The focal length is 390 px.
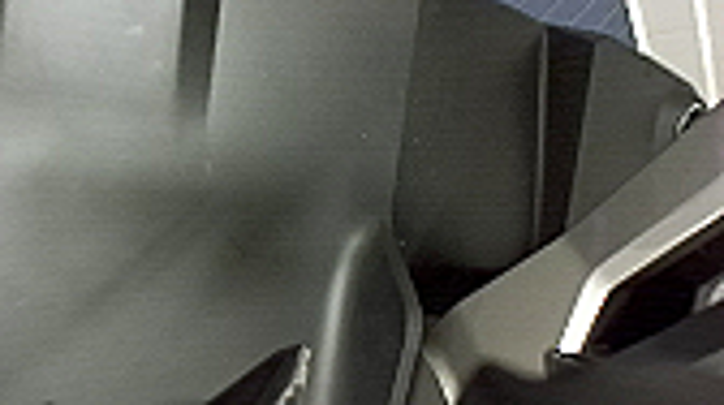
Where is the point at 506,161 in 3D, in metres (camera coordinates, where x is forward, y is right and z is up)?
(0.338, 0.131, 0.046)

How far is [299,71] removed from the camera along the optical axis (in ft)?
0.701

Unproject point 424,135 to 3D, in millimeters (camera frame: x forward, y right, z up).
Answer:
(295, 52, 60)

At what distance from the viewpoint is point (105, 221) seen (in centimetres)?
18.1

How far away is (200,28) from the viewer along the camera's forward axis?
0.186m

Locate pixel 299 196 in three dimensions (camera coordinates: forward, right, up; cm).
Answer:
(22.3, -3.3, 1.0)

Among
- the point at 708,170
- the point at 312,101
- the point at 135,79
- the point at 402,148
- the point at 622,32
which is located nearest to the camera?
the point at 708,170

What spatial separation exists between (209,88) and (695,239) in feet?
0.737

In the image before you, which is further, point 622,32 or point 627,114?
point 622,32

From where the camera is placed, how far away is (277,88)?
0.210 m

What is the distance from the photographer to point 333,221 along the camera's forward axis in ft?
0.767

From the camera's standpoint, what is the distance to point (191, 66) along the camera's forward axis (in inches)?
7.36

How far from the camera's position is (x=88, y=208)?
177 millimetres

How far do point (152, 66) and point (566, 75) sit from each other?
334mm

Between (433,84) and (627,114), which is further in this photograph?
(627,114)

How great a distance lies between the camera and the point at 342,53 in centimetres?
22.4

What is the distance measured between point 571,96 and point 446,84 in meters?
0.125

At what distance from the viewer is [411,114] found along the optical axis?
0.949 ft

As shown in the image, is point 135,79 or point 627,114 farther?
point 627,114

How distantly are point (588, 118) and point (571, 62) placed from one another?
55 mm

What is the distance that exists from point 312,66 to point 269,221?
3.56 inches

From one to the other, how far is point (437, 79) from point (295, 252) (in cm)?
17.8

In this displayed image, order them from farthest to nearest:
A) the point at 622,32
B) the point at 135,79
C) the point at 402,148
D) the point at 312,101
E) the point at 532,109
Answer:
the point at 622,32
the point at 532,109
the point at 402,148
the point at 312,101
the point at 135,79
